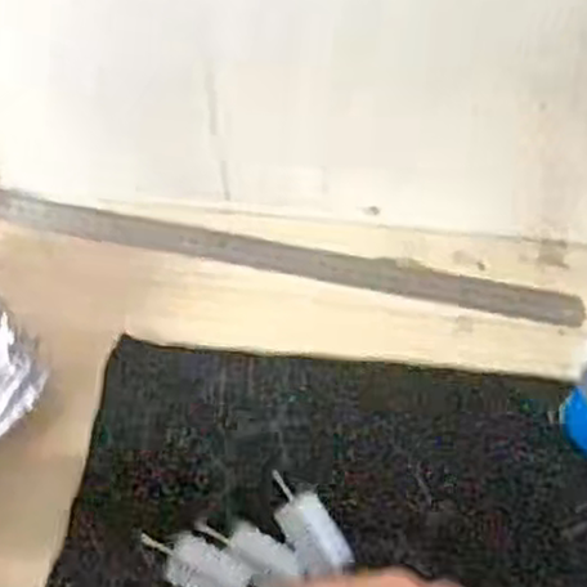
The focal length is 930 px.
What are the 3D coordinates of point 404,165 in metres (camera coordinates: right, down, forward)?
(0.076, -0.087, 0.631)

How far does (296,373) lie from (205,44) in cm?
21.5

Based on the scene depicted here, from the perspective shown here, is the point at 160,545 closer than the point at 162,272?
Yes

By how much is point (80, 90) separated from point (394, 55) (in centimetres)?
26.5

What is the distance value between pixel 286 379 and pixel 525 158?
0.220 metres

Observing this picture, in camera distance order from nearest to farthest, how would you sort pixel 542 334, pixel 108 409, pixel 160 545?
pixel 160 545 → pixel 108 409 → pixel 542 334

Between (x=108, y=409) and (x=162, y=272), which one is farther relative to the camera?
(x=162, y=272)

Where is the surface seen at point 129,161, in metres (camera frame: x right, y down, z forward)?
(-0.121, -0.097, 0.678)

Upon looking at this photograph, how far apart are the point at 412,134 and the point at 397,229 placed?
0.287 ft

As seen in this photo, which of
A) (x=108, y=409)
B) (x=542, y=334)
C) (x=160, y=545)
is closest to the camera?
(x=160, y=545)

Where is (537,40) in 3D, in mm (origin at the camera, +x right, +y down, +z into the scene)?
(144, -149, 545)

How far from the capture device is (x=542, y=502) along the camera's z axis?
20.49 inches

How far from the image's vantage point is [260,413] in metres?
0.552

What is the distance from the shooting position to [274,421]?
21.64 inches

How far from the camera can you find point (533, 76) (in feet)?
1.864

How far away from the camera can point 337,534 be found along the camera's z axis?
1.605ft

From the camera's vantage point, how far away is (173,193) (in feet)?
2.194

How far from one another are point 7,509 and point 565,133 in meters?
0.409

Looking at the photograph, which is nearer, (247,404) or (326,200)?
(247,404)

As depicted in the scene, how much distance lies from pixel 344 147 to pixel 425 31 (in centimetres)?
10.2

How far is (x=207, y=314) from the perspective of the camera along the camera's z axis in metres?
0.600

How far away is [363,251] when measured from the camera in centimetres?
65.8

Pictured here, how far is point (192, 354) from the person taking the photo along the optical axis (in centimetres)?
57.7
